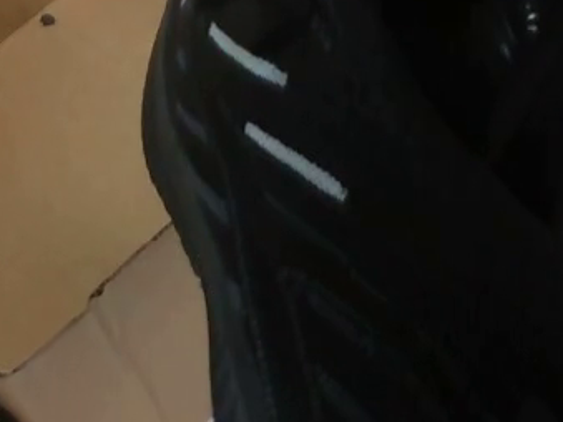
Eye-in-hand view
Question: Of the two, the spot at pixel [213, 100] and the spot at pixel [128, 143], which is closest to the camera?
Answer: spot at pixel [213, 100]

Question: From where this photo was taken, how far away is the spot at pixel [293, 208], in cm?
Answer: 15.1

Question: How far back is the spot at pixel [163, 256] relative to the spot at pixel [254, 138], as seen by the camera, in cm?
Answer: 10.9

Question: depth from camera for the spot at pixel [205, 205]
I need it in cm.
Answer: 16.5

Question: Does the spot at pixel [253, 185] sit beyond the 30 centimeters mark from the camera?
Answer: No

